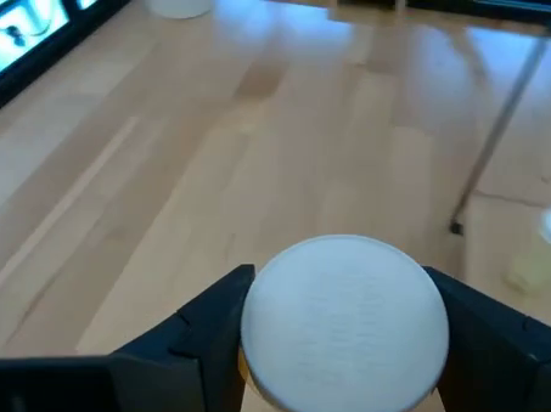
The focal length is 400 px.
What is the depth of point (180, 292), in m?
0.308
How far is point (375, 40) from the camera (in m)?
0.563
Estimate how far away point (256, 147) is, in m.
0.413
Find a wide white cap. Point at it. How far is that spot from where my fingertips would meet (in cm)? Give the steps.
Where the fingertips would meet: at (338, 291), depth ≈ 11.0 cm
Wide white cap: at (344, 328), depth ≈ 8.5 cm
Ahead = object depth - fingertip depth = 8.5 - 11.0 = -2.5 cm
Right of the fingertips ≈ -0.1 cm
Down from the fingertips ≈ 0.4 cm
Total distance = sqrt(ahead^2 + right^2 + down^2) = sqrt((-2.5)^2 + (-0.1)^2 + 0.4^2) = 2.5 cm
